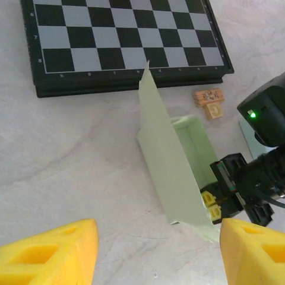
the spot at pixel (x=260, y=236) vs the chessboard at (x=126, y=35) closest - the spot at pixel (x=260, y=236)
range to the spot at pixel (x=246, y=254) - 6.7 cm
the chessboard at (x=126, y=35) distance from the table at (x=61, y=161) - 23.4 cm
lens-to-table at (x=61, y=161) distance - 35.5 cm
